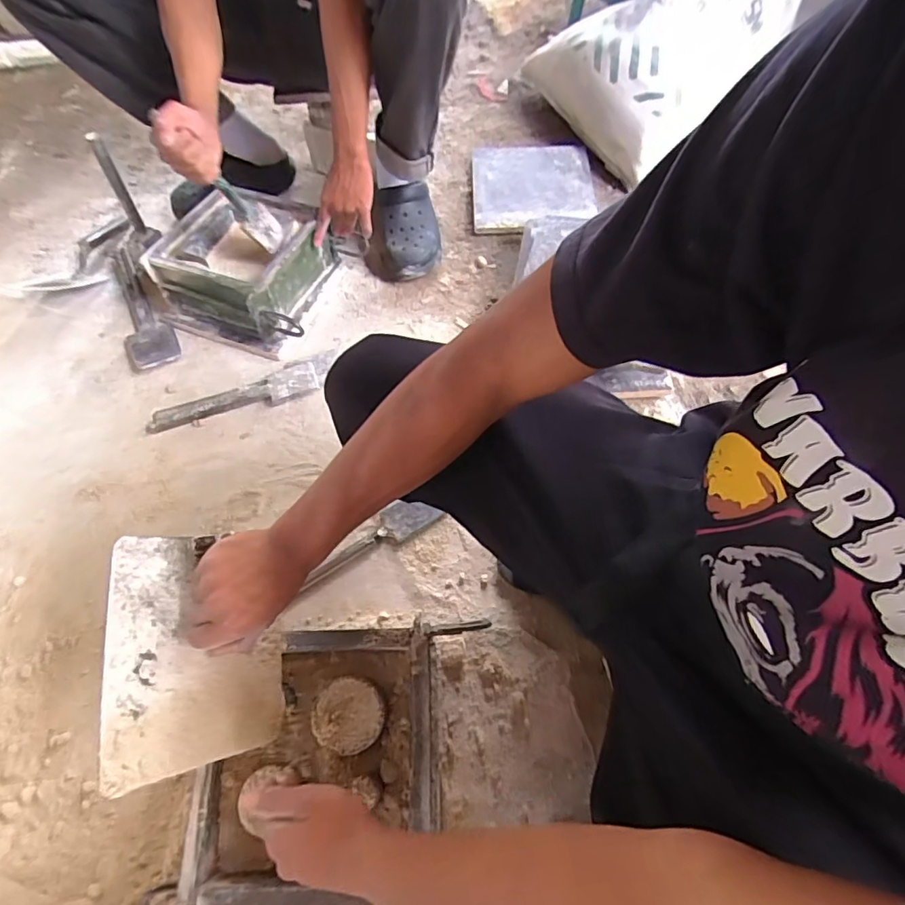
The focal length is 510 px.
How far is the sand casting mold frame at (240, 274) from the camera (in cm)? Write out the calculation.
Edge pixels: (148, 249), (304, 331)
Physical size ≈ 32.3 cm
Apparent size = √((304 - 148)² + (331 - 249)²) = 176 px
Depth = focal length · physical size / apparent size = 510 · 32.3 / 176 = 93.6 cm
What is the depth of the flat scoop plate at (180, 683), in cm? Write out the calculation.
Edge pixels: (125, 536), (125, 795)
Physical size ≈ 25.0 cm
Apparent size = 795 - 536 = 259 px
Depth = focal length · physical size / apparent size = 510 · 25.0 / 259 = 49.2 cm
